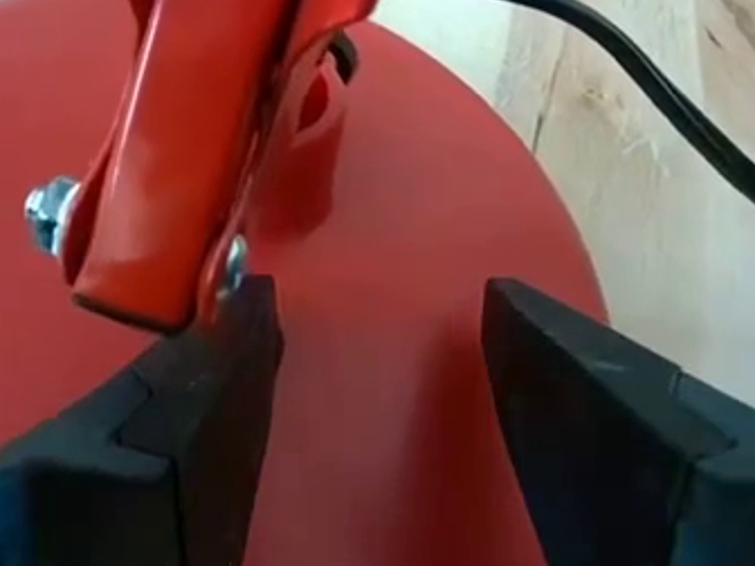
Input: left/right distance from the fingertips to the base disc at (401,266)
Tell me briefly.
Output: 4mm to the right.
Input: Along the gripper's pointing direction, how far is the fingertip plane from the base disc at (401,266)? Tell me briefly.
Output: I'd say 12mm.
